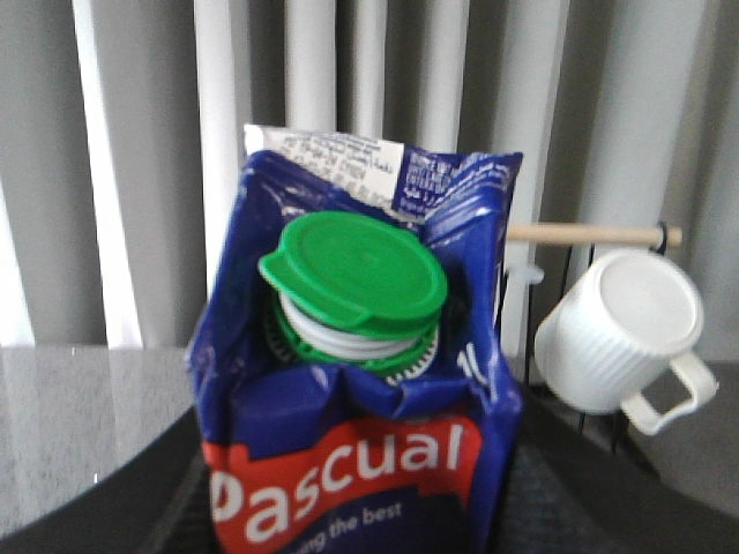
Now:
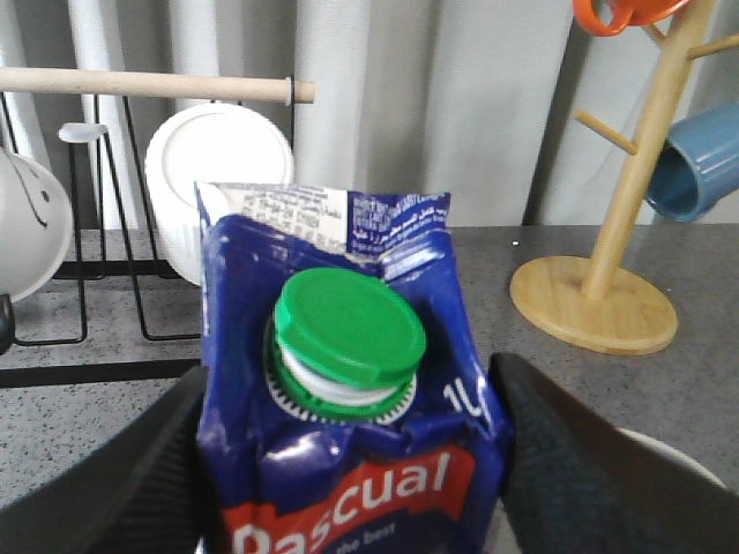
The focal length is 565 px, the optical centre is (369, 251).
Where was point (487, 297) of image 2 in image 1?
out of view
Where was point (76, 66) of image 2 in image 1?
hidden
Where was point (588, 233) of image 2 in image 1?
out of view
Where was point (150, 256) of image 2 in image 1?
hidden
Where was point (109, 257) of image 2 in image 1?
hidden
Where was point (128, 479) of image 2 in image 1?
on the gripper
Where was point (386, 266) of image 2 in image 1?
moved
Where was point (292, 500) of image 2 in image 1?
on the gripper
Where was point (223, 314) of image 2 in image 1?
on the gripper
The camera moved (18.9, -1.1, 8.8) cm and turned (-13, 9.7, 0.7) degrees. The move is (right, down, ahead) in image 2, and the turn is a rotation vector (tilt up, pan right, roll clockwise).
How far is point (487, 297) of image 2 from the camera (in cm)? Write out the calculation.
Match in image 1: out of view, so can't triangulate
Depth ~ 48.4 cm
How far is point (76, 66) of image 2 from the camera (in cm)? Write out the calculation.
Match in image 1: hidden, so can't triangulate
Depth ~ 46.8 cm
